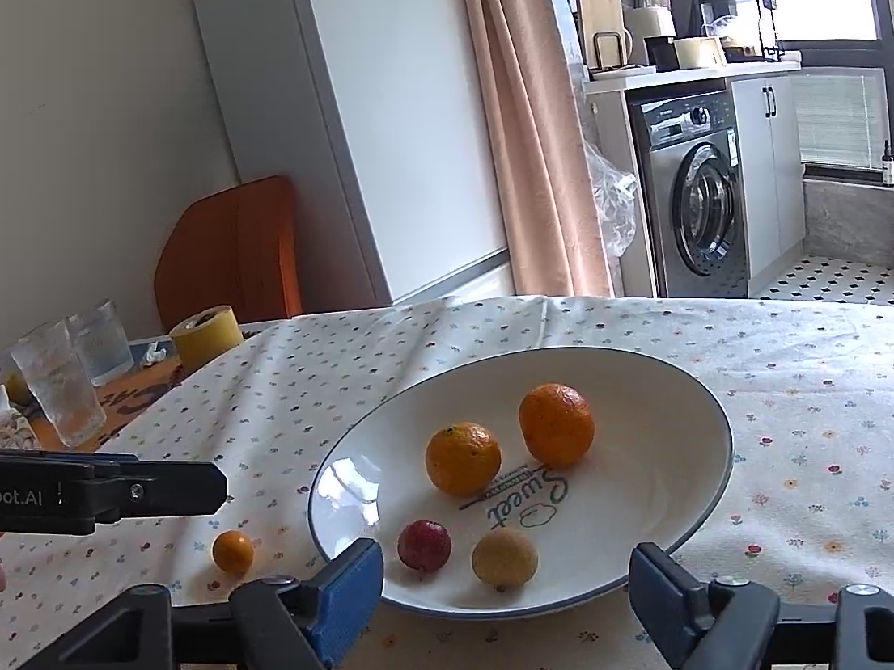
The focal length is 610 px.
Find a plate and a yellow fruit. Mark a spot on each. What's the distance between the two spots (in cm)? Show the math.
Plate: pixel (654, 473), depth ≈ 29.3 cm
Yellow fruit: pixel (465, 458), depth ≈ 30.3 cm
Offset in the image plane ≈ 9.4 cm
Depth offset = 30.3 − 29.3 = 1.0 cm
Straight-line distance = √(offset in the image plane² + depth offset²) = √(9.4² + 1.0²) = 9.5 cm
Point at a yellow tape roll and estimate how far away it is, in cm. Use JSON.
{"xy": [209, 335], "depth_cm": 60.5}
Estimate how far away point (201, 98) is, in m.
1.226
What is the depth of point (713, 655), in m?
0.070
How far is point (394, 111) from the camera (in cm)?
103.7
